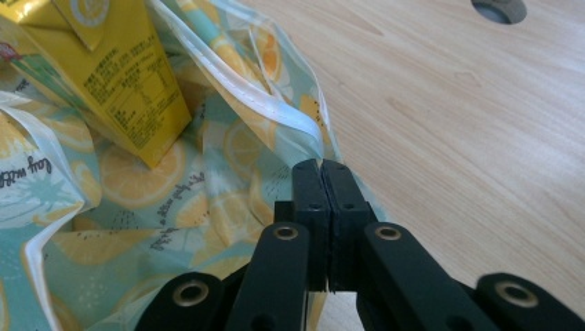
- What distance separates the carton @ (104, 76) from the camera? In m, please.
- 0.117 metres
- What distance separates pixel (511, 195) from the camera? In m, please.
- 0.189 metres
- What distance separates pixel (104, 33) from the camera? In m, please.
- 0.108 metres
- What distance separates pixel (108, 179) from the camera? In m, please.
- 0.173 metres
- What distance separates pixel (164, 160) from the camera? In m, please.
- 0.180 metres
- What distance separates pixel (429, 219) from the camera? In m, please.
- 0.178 metres
